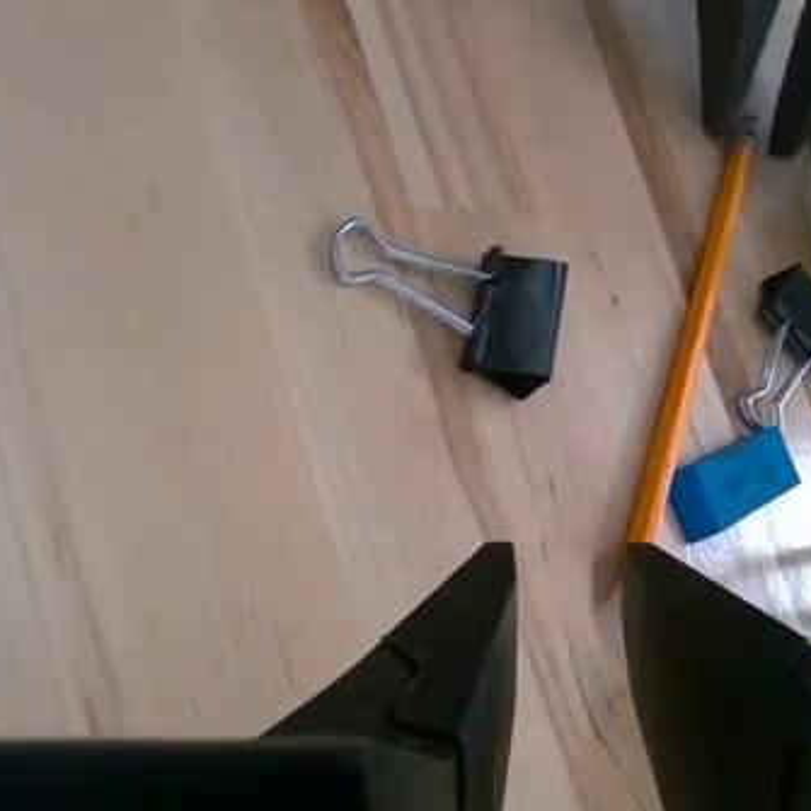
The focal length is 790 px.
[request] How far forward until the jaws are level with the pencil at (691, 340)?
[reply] Estimated 13.0 cm.
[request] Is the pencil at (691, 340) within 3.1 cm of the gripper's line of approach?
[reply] no
